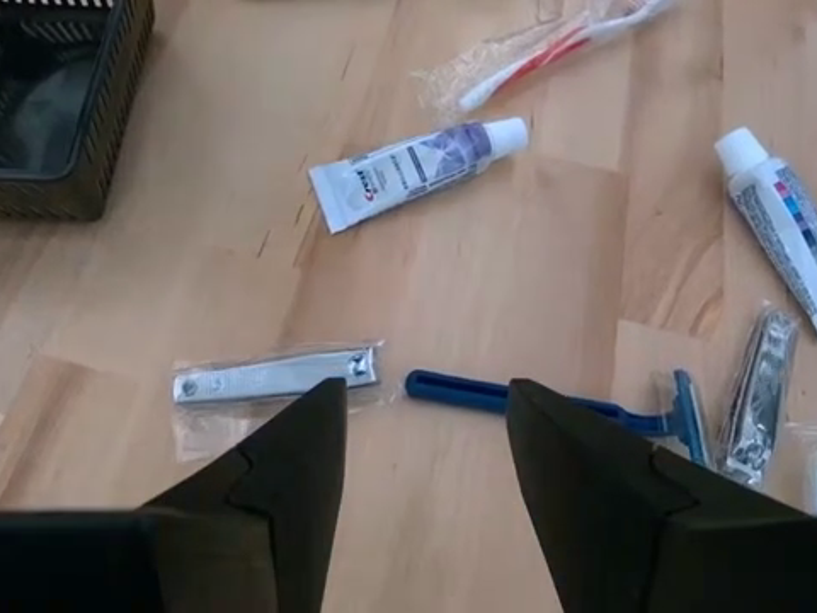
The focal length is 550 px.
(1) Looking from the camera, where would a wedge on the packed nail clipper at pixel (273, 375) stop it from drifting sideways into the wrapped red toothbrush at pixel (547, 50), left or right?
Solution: Right.
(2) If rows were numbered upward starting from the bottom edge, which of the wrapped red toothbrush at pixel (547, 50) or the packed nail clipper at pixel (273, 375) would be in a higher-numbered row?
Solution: The wrapped red toothbrush.
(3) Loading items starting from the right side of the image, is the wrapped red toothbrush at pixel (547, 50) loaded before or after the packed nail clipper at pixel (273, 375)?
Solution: Before.
